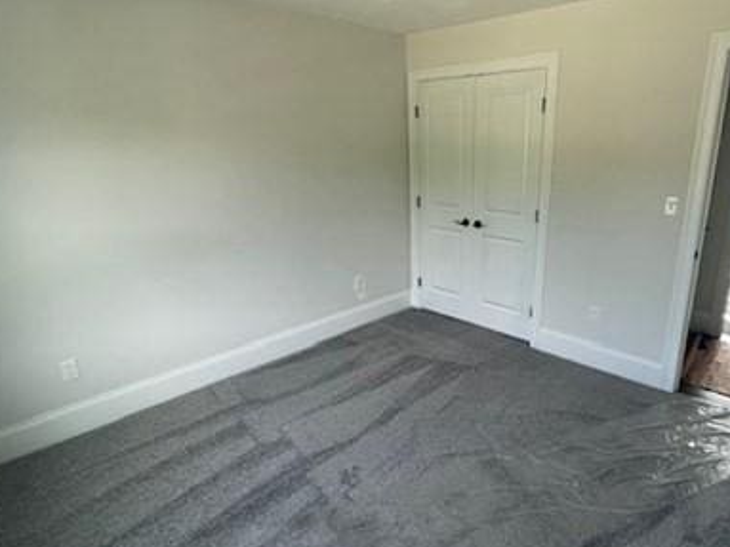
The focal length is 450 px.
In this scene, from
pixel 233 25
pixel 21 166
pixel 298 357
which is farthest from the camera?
pixel 298 357

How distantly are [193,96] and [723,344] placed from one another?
13.5 ft

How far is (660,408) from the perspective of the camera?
93.7 inches

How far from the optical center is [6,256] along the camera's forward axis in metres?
2.41

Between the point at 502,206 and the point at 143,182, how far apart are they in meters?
2.35

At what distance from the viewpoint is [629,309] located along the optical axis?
268 cm

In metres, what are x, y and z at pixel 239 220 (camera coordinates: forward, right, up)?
(3.07, -0.77, 0.35)

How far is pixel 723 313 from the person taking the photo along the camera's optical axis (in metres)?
3.24

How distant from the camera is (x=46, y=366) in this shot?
260cm

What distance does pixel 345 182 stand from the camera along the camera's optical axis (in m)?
3.53

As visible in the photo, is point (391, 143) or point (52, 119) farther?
point (391, 143)

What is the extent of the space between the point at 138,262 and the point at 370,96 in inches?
79.2

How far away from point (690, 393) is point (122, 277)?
342 cm

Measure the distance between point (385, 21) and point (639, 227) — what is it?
7.42 feet

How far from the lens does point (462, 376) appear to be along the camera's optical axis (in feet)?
9.69

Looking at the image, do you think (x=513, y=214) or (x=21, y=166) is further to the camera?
(x=513, y=214)

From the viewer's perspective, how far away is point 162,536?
197cm

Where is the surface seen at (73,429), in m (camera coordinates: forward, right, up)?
(2.69, -1.51, -0.83)

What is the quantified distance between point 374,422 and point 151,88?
85.9 inches

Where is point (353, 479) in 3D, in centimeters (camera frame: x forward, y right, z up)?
(214, -3, -97)

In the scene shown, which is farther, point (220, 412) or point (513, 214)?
point (513, 214)

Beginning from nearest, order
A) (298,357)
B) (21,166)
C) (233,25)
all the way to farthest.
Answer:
(21,166) < (233,25) < (298,357)

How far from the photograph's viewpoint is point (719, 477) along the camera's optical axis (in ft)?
6.08
